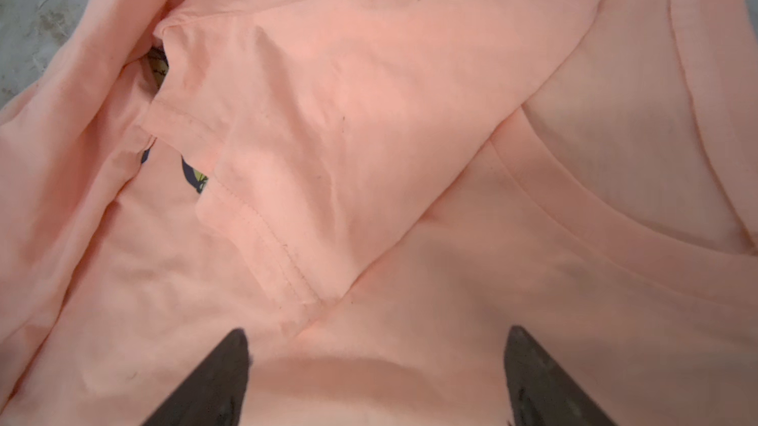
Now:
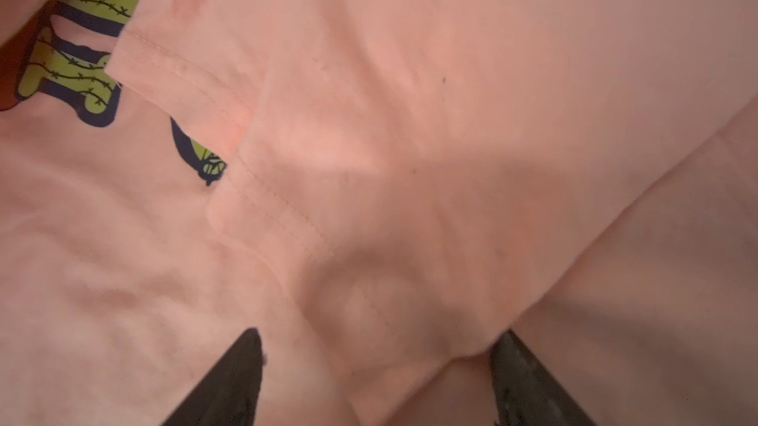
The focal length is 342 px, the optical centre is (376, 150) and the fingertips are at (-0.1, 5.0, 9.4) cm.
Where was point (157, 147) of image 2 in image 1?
[172, 173]
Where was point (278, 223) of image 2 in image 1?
[239, 215]
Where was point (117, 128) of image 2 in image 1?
[150, 163]
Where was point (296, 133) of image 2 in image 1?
[246, 157]
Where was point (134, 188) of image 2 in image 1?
[157, 202]
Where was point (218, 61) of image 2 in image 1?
[210, 115]
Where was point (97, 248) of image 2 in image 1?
[132, 243]
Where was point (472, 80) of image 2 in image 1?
[360, 118]
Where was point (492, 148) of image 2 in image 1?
[369, 160]
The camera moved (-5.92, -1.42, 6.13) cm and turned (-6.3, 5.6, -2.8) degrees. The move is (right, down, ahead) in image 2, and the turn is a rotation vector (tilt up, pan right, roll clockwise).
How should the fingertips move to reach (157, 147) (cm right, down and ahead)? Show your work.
In image 1: (172, 173)
Lens distortion: small
Without the rotation = (172, 173) rotated by (6.3, -5.6, 2.8) degrees = (124, 124)
Parallax in x = 124 - 157 = -33 px
Pixels from centre = 124 - 376 = -252 px
Depth = (focal length × move right - pixels from centre × move ahead) / parallax = (342 × (-5.92) - (-252) × 6.13) / (-33) = (-2024.64 - (-1544.76)) / (-33) = -479.88 / (-33) = 14.5 cm
Right of the camera = (x - centre x) × depth / focal length = (157 - 376) × 14.5 / 342 = -9.3 cm
Down from the camera = (y - centre y) × depth / focal length = (147 - 150) × 14.5 / 342 = -0.1 cm
From the fingertips = (right, down, depth) - fingertips = (-9.3, -0.1, 14.5) - (-0.1, 5.0, 9.4) = (-9.2, -5.1, 5.1) cm
Between the fingers? no
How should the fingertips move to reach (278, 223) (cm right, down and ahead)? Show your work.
In image 1: (239, 215)
Lens distortion: small
Without the rotation = (239, 215) rotated by (6.3, -5.6, 2.8) degrees = (199, 171)
Parallax in x = 199 - 278 = -79 px
Pixels from centre = 199 - 376 = -177 px
Depth = (focal length × move right - pixels from centre × move ahead) / parallax = (342 × (-5.92) - (-177) × 6.13) / (-79) = (-2024.64 - (-1085.01)) / (-79) = -939.63 / (-79) = 11.9 cm
Right of the camera = (x - centre x) × depth / focal length = (278 - 376) × 11.9 / 342 = -3.4 cm
Down from the camera = (y - centre y) × depth / focal length = (223 - 150) × 11.9 / 342 = 2.5 cm
From the fingertips = (right, down, depth) - fingertips = (-3.4, 2.5, 11.9) - (-0.1, 5.0, 9.4) = (-3.3, -2.5, 2.5) cm
Between the fingers? no
